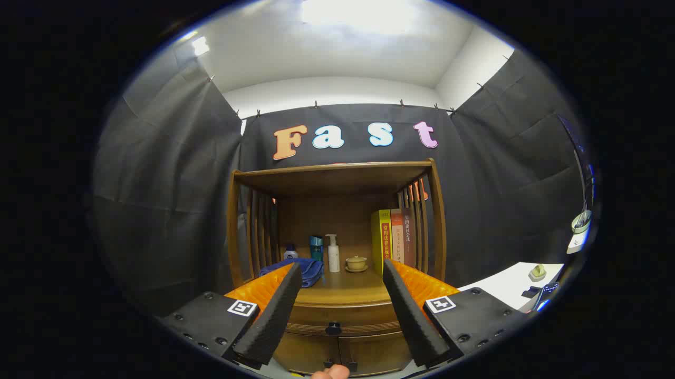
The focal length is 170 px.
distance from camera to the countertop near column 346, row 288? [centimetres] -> roughly 46.7 cm
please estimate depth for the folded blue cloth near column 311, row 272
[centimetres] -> roughly 50.6 cm
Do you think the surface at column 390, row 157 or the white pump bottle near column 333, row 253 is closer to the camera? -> the white pump bottle near column 333, row 253
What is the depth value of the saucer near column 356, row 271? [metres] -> roughly 0.633 m
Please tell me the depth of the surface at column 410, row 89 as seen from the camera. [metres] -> roughly 1.975 m
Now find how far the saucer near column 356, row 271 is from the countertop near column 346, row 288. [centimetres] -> roughly 17.3 cm
